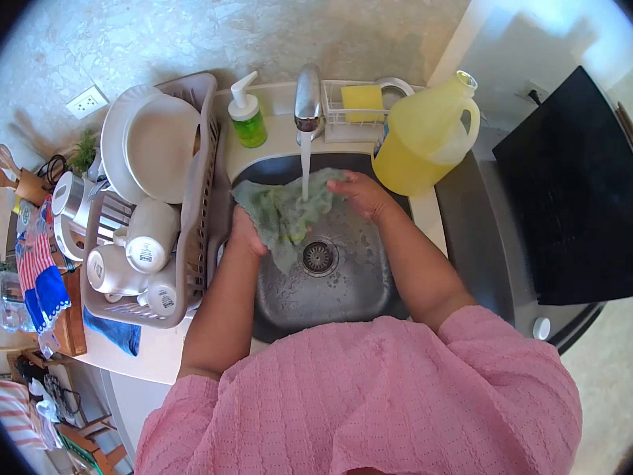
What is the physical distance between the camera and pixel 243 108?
382mm

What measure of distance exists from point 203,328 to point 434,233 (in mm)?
460

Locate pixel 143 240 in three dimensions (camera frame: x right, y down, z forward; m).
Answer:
(-0.231, 0.004, 0.265)

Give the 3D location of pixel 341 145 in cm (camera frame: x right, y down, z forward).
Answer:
(5.2, -19.8, 49.7)

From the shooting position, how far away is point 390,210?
0.409 meters

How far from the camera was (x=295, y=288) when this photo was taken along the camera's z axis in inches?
25.22

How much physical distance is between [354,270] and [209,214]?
0.410 meters

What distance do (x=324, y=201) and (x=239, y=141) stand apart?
0.251 m

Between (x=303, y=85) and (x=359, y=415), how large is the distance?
1.054 feet

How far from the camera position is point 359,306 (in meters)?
0.634

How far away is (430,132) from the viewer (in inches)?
11.77

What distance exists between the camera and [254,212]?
1.284 feet

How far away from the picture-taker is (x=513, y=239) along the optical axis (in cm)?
30.3

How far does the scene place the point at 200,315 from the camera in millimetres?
314

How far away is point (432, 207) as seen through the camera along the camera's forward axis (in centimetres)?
47.8

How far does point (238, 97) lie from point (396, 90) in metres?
0.331

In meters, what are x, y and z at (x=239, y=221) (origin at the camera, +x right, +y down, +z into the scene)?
(-0.122, -0.025, 0.373)

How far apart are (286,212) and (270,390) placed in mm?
288
